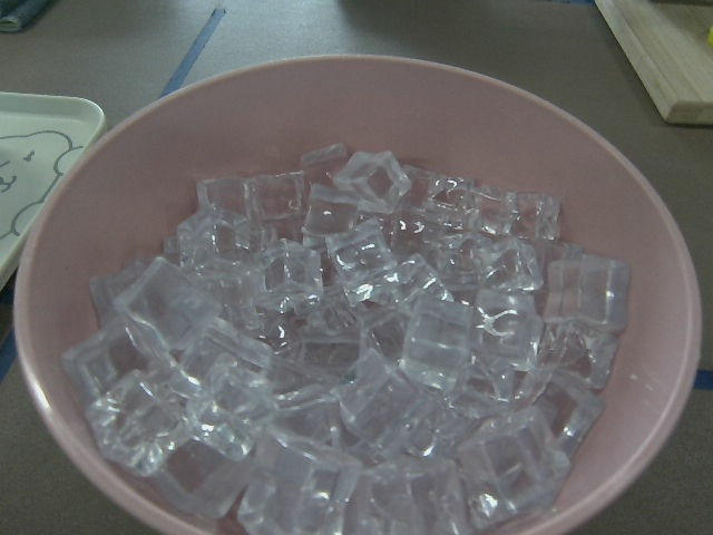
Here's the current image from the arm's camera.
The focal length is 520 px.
> Which object, the spot at pixel (480,344) or the spot at pixel (690,128), has more distance to the camera? Return JSON.
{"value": "spot at pixel (690,128)"}
> What's the distance between the spot at pixel (300,114) and the spot at pixel (480,344), in inches? Return JSON.
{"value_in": 5.1}
> Need to know the nearer one: the spot at pixel (425,187) or the spot at pixel (313,410). Return JSON.
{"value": "spot at pixel (313,410)"}
> From where this photo was taken, how far away is the spot at pixel (374,134), in inches? Return JSON.
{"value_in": 9.6}
> Can you tell me which is farther away, the spot at pixel (300,114) or the spot at pixel (97,217)? Return JSON.
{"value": "spot at pixel (300,114)"}
> How far from the spot at pixel (313,410) is the spot at pixel (97,217), in inches? Return JSON.
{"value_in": 4.0}
